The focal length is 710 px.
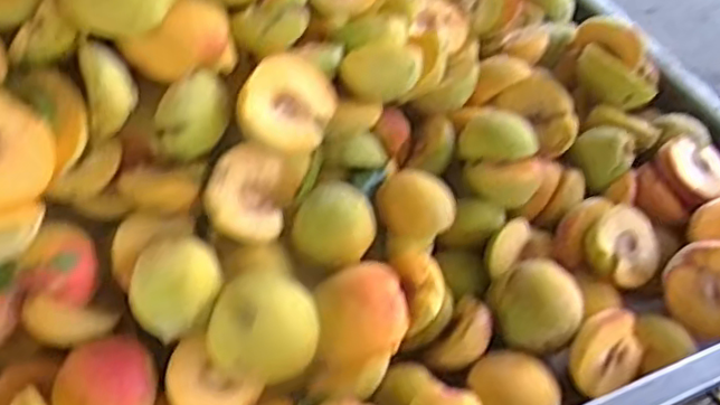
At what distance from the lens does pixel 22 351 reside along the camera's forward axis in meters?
0.478

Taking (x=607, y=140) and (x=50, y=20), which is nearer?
(x=50, y=20)

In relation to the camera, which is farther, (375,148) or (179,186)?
(375,148)

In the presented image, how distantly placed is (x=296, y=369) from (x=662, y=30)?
1.364 meters

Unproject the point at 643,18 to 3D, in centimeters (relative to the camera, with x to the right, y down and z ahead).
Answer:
(62.3, -40.4, 157.1)

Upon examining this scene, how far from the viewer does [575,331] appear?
493 mm

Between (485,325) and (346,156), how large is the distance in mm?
161

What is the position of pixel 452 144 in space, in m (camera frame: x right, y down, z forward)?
(0.074, -0.046, 0.570)

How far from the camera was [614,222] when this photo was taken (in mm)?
545

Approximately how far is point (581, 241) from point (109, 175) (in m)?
0.349

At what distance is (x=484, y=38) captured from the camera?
0.644m

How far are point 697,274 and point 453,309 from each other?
183 millimetres

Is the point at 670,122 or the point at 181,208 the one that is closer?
the point at 181,208

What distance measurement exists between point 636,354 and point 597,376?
41mm

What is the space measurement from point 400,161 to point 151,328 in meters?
0.234

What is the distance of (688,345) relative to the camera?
1.723 feet

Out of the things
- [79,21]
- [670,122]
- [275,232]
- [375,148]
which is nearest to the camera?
[79,21]

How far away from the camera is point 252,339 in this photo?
43.5cm

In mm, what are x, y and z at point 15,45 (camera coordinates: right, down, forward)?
(-208, -95, 430)

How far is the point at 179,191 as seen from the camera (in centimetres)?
46.5

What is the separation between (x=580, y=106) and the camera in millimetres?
669

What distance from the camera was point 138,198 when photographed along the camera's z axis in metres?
0.462

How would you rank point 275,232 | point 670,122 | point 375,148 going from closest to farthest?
point 275,232 < point 375,148 < point 670,122
